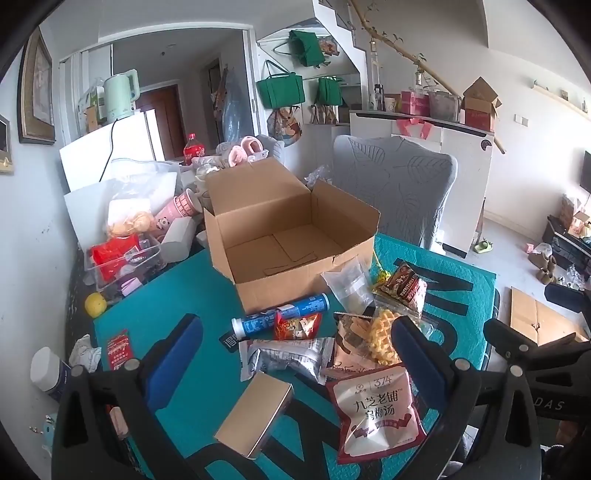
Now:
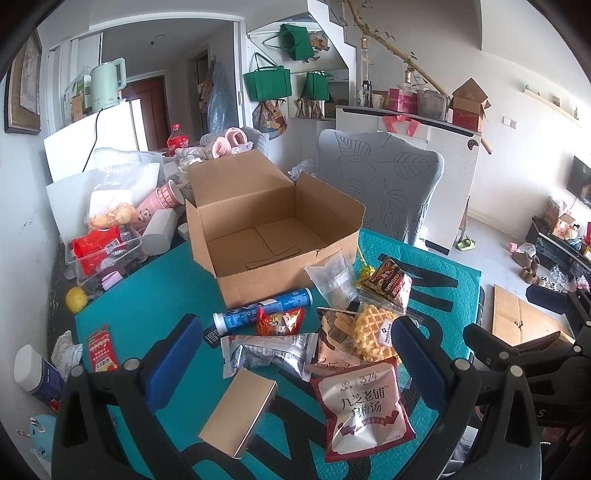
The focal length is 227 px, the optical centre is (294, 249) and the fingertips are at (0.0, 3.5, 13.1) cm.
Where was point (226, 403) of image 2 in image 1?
[243, 405]
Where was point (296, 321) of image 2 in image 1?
[313, 325]
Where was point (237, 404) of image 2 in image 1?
[253, 406]
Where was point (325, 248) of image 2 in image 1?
[342, 254]
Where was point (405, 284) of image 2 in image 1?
[420, 288]
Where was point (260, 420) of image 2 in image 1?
[275, 422]
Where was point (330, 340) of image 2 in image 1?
[346, 344]
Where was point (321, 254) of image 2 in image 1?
[337, 260]
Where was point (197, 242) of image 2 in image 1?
[216, 249]
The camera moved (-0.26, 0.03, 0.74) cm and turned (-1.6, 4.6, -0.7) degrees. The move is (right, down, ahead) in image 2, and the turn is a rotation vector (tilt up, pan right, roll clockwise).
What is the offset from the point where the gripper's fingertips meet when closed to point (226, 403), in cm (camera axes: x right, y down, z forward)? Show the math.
Match in image 1: (243, 405)
Lens distortion: too large to triangulate
Estimated depth ≈ 19.0 cm
Right of the camera ≈ -7.1 cm
Down from the camera ≈ 16.1 cm
Offset = (right, down, depth) - fingertips = (-7.1, 16.1, 19.0) - (0.0, 3.5, 13.1) = (-7.1, 12.6, 5.9) cm
Between the fingers? no
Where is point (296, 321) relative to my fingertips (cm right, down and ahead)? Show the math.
Match in image 1: (313, 325)
Lens distortion: small
With the camera's turn undone = (313, 325) rotated by (1.6, -4.6, 0.7) degrees = (294, 318)
Disparity in y = 318 - 321 = -3 px, too small to triangulate
Estimated depth ≈ 28.9 cm
Right of the camera ≈ 0.3 cm
Down from the camera ≈ 9.4 cm
Offset = (right, down, depth) - fingertips = (0.3, 9.4, 28.9) - (0.0, 3.5, 13.1) = (0.3, 5.9, 15.8) cm
Between the fingers? no
